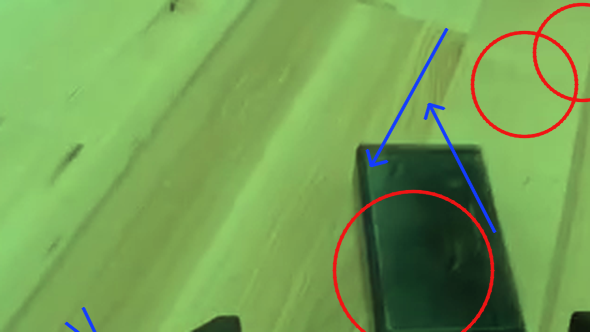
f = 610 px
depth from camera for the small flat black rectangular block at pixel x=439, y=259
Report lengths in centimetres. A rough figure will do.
~14 cm
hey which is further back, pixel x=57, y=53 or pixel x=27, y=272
Pixel x=57, y=53
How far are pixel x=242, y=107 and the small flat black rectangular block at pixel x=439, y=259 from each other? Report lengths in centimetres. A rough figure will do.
~9 cm
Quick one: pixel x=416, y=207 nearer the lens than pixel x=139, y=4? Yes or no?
Yes
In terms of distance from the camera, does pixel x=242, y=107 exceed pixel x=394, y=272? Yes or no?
Yes
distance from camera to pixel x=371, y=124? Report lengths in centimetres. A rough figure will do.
~19 cm
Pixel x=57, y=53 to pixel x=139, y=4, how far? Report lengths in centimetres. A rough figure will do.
~4 cm
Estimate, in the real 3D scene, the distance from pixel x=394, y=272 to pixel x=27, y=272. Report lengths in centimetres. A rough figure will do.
~9 cm
